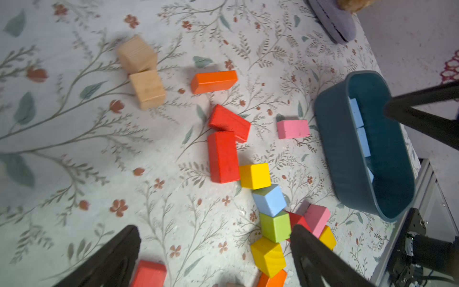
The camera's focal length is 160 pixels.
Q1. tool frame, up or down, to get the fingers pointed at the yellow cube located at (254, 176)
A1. down

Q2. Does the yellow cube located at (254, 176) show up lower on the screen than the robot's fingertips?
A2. no

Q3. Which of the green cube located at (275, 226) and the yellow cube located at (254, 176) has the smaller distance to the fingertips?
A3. yellow cube

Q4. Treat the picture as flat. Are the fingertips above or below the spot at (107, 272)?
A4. above

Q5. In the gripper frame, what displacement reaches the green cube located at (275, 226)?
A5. right 0.075 m, down 0.099 m, forward 0.078 m

